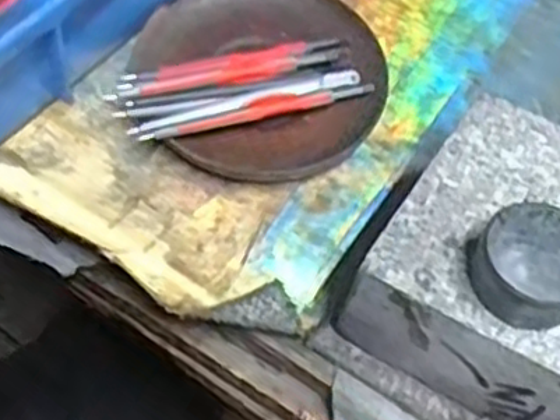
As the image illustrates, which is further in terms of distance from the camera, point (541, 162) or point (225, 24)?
point (225, 24)

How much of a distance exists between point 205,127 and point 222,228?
0.046 meters

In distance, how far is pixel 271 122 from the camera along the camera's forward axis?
0.394 m

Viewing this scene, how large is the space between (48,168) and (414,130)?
166 millimetres

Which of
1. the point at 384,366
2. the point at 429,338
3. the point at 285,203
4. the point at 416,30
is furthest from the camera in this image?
the point at 416,30

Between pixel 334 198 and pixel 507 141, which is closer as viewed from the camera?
pixel 507 141

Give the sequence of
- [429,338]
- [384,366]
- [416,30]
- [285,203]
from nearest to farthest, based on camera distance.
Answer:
[429,338] → [384,366] → [285,203] → [416,30]

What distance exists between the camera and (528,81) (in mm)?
427

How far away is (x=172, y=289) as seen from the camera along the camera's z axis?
0.352 meters

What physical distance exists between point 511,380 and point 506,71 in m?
0.181

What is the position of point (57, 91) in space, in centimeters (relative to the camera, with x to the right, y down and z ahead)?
(-10.0, -5.4, 39.3)

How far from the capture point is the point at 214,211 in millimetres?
379

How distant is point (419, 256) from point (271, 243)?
0.277ft

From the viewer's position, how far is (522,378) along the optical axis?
0.977ft

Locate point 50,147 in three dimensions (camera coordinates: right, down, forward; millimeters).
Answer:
(-102, -28, 390)

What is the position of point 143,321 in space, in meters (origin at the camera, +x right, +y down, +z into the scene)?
(-0.059, 0.049, 0.382)

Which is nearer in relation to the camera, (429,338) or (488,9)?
(429,338)

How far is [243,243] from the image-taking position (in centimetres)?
37.1

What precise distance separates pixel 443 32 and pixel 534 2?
0.192 feet

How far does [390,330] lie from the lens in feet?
1.045

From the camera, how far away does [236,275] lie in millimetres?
363

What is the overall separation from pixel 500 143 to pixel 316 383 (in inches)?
4.61

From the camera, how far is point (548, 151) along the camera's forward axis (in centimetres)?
33.3
